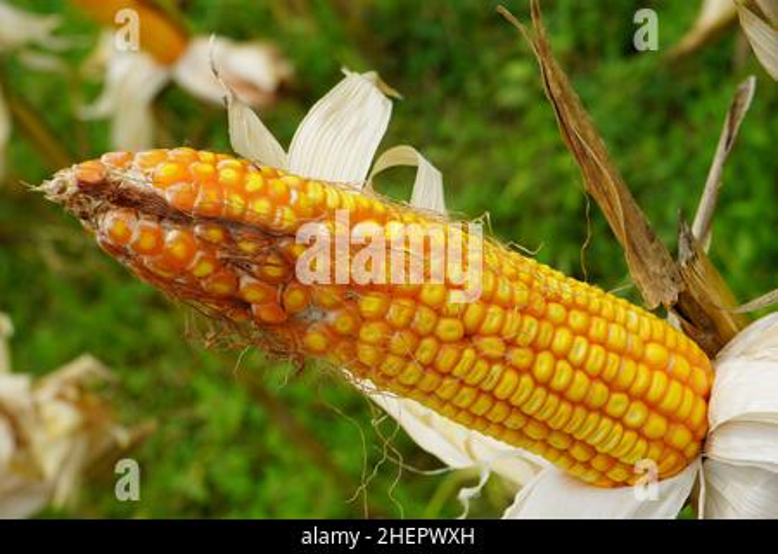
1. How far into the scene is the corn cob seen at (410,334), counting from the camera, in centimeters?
43.8 cm
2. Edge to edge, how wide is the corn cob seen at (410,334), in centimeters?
4.5 cm
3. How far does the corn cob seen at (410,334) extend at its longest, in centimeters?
18.0 cm
